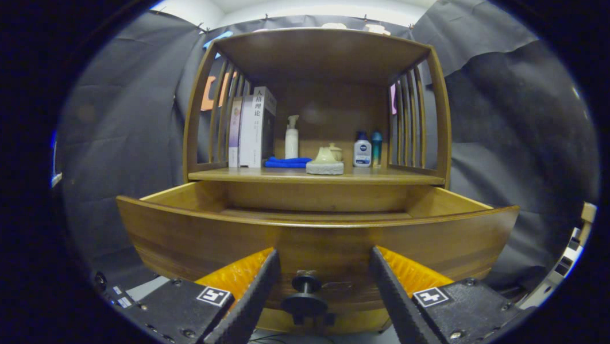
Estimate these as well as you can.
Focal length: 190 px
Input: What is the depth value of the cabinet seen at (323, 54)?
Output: 42.7 cm
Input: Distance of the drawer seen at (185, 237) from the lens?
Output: 15.3 cm
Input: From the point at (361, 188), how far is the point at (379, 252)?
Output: 33.4 cm
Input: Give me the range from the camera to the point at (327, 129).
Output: 65.3 cm
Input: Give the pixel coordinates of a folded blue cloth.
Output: (288, 163)
